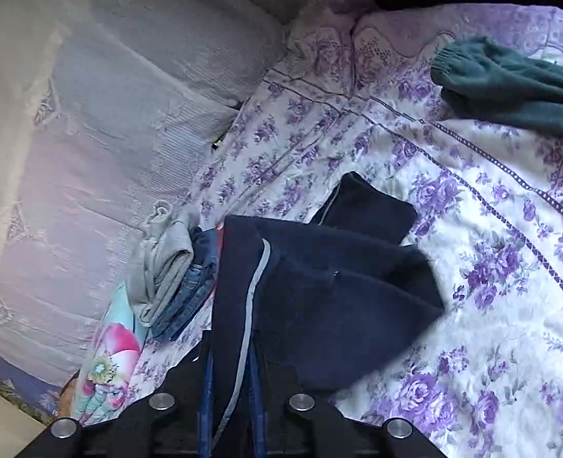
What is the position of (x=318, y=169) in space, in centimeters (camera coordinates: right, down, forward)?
(5.9, -9.3, 49.1)

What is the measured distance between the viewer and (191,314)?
0.589 meters

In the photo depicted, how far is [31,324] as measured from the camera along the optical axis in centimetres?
96.7

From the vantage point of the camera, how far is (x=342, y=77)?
0.547 meters

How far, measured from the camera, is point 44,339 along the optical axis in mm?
1009

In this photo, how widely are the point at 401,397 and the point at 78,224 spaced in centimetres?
99.3

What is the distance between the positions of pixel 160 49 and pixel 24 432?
219.7cm

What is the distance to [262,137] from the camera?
66.8cm

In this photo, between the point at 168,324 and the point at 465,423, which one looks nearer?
the point at 465,423

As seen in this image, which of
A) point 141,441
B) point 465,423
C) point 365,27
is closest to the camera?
point 141,441

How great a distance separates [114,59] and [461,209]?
78.6 centimetres

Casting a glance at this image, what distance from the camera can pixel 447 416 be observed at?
13.4cm

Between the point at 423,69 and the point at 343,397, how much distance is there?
395 millimetres

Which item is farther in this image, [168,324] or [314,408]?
[168,324]

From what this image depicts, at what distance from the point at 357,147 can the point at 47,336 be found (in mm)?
1337

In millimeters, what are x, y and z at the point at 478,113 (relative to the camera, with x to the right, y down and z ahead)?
(176, -104, 228)

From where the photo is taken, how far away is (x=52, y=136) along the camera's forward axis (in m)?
0.718

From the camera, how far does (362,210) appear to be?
1.056 feet

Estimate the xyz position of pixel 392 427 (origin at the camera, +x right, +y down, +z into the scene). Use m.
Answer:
(0.029, 0.047, 0.063)

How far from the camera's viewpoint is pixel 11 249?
835mm

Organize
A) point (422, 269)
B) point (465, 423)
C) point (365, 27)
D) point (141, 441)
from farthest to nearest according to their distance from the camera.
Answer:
point (365, 27) → point (422, 269) → point (465, 423) → point (141, 441)

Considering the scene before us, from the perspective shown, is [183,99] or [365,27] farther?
[183,99]

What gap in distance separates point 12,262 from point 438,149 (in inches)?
50.29
